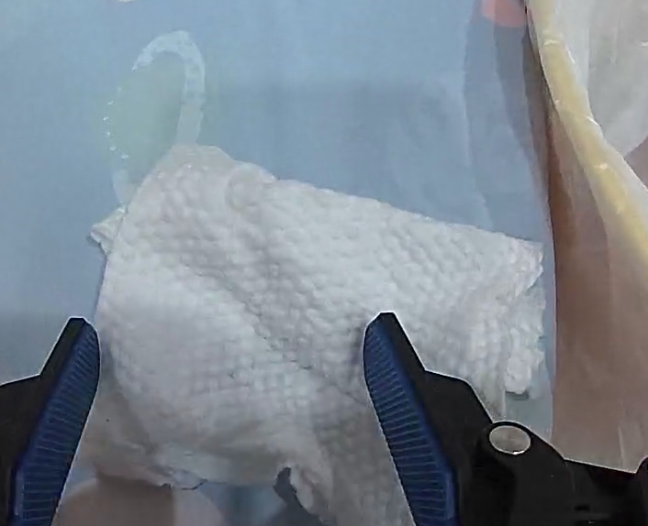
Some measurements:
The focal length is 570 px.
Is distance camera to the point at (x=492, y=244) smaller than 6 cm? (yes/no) No
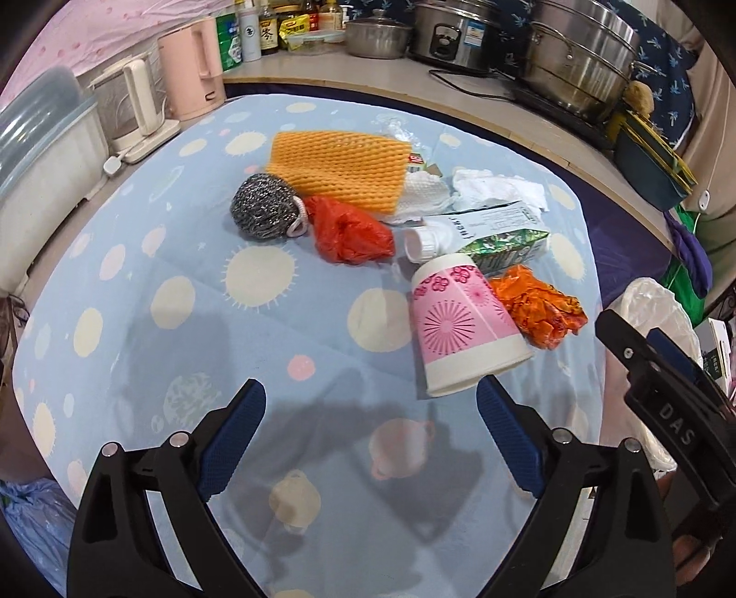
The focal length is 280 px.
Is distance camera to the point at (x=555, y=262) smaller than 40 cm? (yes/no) Yes
